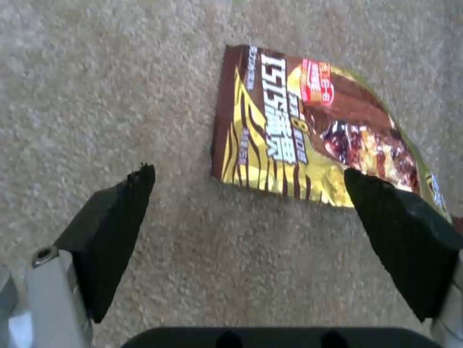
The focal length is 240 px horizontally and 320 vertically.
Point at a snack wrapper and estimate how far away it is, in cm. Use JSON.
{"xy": [309, 145], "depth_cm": 14.8}
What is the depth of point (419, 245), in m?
0.081
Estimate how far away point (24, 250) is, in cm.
11.6
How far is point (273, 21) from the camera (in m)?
0.181
